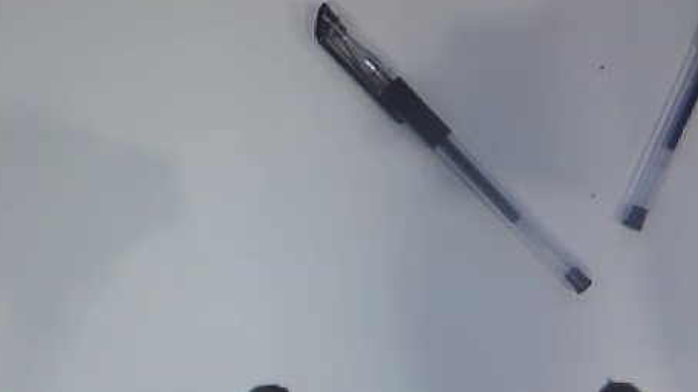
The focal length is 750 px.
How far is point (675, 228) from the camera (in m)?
0.32
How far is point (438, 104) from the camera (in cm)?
30.2
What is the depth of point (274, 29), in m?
0.29
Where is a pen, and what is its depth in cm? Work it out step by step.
Pixel: (346, 46)
Endpoints: (317, 16), (588, 287)
Apparent span = sqrt((588 - 317)**2 + (287 - 16)**2) = 383 px
True span ~ 15.1 cm
Distance from the camera = focal length * true span / apparent span = 750 * 15.1 / 383 = 29.6 cm
